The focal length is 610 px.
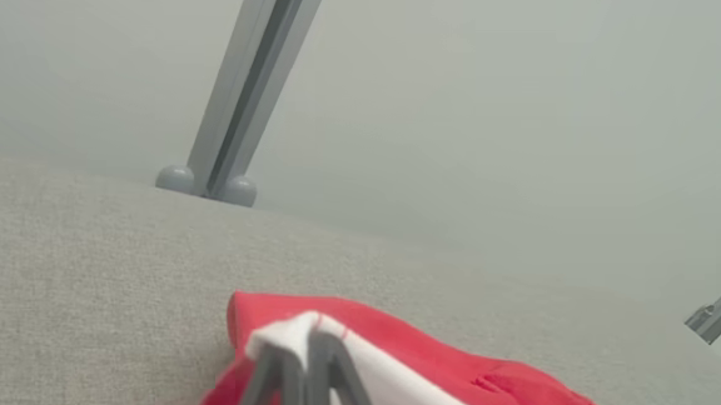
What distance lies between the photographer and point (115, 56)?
571mm

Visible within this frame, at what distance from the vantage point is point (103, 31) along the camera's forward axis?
55.6cm

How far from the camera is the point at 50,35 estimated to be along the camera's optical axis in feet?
1.770

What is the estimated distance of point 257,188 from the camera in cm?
70.9

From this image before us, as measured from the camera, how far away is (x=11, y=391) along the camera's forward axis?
19.0 centimetres

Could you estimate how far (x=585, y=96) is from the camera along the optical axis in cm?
79.4

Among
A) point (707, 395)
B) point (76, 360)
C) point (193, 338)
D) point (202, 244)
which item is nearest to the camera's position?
point (76, 360)

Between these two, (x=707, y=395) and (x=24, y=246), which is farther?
(x=707, y=395)

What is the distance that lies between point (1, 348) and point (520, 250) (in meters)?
0.792

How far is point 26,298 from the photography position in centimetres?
23.1

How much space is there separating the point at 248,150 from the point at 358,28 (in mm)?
169

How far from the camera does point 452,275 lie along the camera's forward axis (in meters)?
0.450

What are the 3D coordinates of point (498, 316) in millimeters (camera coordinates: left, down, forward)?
(-96, 80, 425)

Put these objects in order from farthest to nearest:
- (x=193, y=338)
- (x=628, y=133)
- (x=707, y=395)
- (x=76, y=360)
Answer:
1. (x=628, y=133)
2. (x=707, y=395)
3. (x=193, y=338)
4. (x=76, y=360)

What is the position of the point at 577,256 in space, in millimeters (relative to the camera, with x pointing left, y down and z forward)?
(-332, 86, 961)

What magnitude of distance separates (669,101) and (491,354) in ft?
1.996

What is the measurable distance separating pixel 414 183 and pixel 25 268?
573 mm

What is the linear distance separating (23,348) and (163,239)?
11.6cm

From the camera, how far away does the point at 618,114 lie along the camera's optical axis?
826 millimetres

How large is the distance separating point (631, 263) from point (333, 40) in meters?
0.642

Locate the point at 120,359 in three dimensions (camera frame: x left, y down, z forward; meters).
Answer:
(0.092, 0.060, 0.225)

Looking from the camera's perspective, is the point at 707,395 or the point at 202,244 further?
the point at 707,395

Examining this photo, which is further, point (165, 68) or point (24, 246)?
point (165, 68)
